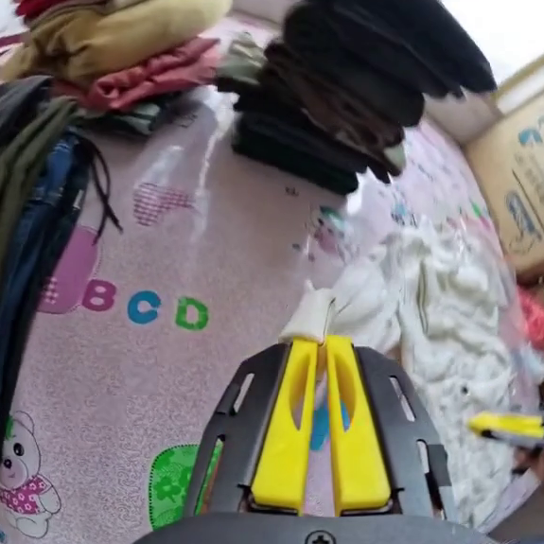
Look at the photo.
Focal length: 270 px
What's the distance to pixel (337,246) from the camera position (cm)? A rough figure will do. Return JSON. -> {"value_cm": 48}
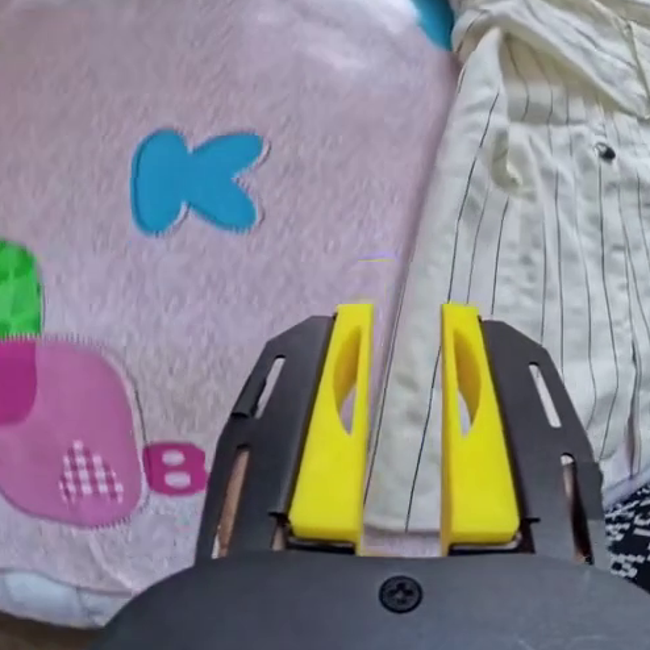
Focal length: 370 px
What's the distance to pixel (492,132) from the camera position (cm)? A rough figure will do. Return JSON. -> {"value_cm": 24}
